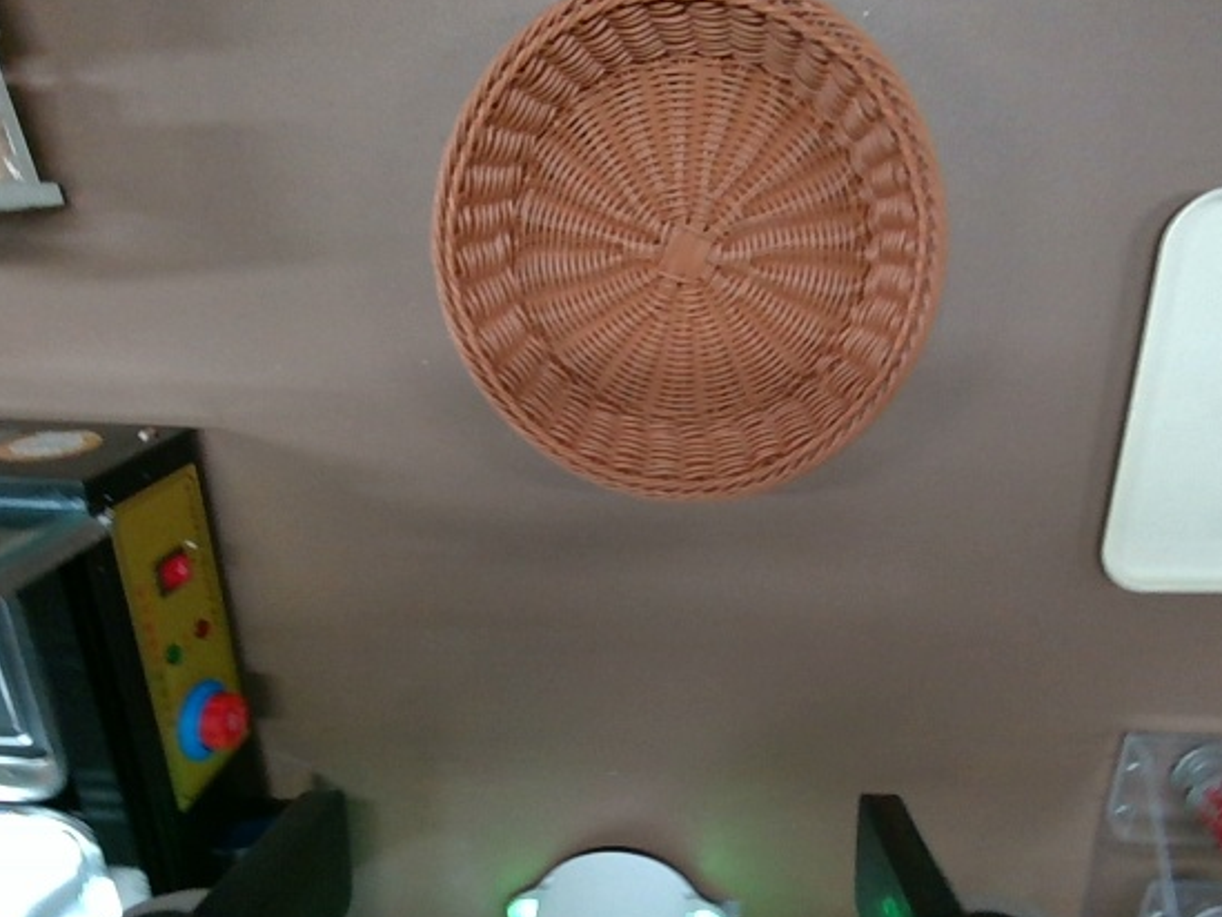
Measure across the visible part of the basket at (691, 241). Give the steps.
Physical size ≈ 29.0 cm
Edges: (432, 241), (944, 241)
Size in the image = 944 − 432 = 512 px
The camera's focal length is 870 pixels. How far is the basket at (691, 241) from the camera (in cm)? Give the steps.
Depth = focal length × physical size / size in the image = 870 × 29.0 / 512 = 49.3 cm
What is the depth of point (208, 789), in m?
0.65
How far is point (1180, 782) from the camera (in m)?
0.66
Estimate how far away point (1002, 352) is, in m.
0.56
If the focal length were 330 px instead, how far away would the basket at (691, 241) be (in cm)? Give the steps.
Depth = focal length × physical size / size in the image = 330 × 29.0 / 512 = 18.7 cm
